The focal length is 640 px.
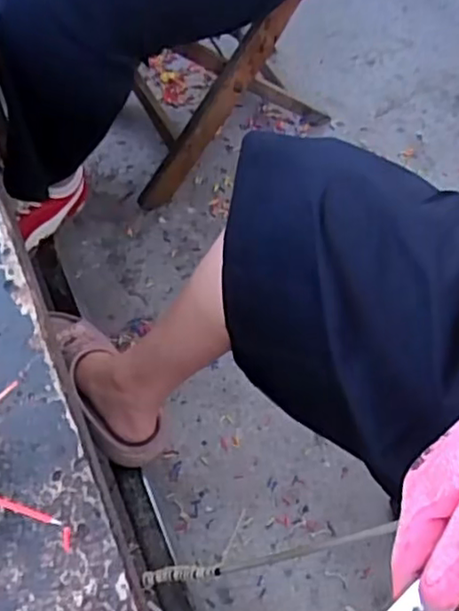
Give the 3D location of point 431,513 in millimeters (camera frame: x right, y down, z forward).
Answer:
(101, 104, 315)

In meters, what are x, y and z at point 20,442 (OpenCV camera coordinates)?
(-0.129, 0.085, 0.420)

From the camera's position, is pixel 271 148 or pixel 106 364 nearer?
pixel 271 148

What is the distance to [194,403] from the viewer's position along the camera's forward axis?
39.89 inches

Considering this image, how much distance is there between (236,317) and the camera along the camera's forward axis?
2.108ft

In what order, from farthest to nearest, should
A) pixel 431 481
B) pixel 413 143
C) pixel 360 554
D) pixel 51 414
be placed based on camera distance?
pixel 413 143 → pixel 360 554 → pixel 51 414 → pixel 431 481

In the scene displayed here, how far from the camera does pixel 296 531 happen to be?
0.91 meters

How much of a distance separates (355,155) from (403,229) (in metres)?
0.08

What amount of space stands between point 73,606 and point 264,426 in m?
0.64

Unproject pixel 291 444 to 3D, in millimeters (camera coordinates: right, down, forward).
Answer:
(95, 209, 967)

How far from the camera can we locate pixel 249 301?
0.62 metres

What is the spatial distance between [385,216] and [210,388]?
0.58 m

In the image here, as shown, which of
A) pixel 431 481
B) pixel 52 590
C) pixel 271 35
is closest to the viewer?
pixel 431 481

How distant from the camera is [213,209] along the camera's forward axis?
1.20 m

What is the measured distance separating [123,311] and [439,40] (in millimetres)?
927

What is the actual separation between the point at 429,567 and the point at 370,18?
1.36 meters

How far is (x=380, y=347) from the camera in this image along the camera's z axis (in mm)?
540

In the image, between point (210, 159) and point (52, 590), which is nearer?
point (52, 590)

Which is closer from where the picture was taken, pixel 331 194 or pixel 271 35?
pixel 331 194

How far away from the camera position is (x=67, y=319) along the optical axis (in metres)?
0.89

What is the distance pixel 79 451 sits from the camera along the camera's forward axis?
1.341ft

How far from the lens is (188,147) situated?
112.2cm

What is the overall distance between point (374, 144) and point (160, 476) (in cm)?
74.1
